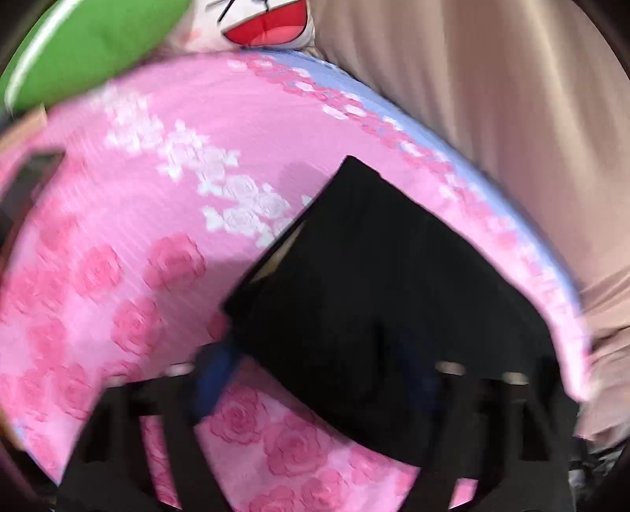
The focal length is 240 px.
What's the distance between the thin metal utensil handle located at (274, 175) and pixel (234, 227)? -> Not in view.
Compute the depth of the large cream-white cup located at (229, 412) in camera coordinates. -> Large cream-white cup not found.
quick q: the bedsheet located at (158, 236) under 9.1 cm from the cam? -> No.
